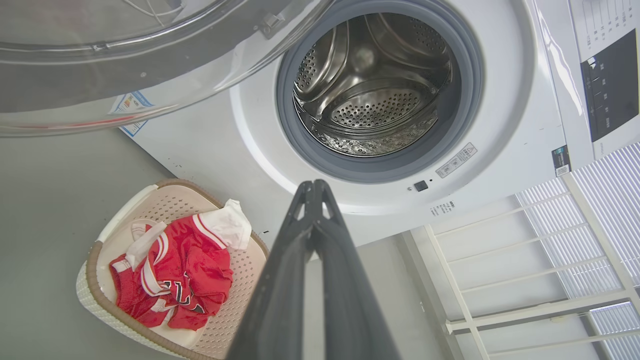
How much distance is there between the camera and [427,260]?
68.74 inches

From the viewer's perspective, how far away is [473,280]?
5.053 feet

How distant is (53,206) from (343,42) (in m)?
0.758

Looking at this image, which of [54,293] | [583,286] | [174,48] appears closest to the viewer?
[174,48]

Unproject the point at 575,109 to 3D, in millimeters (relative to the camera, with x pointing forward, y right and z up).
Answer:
(375, 411, 101)

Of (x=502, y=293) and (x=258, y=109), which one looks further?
(x=502, y=293)

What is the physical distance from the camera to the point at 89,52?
8.17 inches

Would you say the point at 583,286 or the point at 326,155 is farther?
the point at 583,286

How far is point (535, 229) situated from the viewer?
1377 millimetres

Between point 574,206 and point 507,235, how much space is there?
1.207 feet

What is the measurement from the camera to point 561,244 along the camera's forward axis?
51.28 inches

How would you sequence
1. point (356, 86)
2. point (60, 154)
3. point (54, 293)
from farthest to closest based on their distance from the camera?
point (356, 86) > point (60, 154) > point (54, 293)

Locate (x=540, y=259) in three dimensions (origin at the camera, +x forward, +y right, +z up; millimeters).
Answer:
(1350, 1265, -495)

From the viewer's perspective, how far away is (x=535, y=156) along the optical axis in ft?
1.398

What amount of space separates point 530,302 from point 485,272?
0.856ft

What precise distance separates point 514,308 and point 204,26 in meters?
1.938

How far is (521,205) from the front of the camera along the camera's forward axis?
143.8 centimetres

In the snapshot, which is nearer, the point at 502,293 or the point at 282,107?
the point at 282,107

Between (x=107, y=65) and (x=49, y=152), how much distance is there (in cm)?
36.1

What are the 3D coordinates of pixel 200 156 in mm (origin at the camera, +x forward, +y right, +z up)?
(533, -257, 35)

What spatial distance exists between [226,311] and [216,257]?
0.364 ft

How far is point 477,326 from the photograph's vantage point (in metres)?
1.466

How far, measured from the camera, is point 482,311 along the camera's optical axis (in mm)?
1475
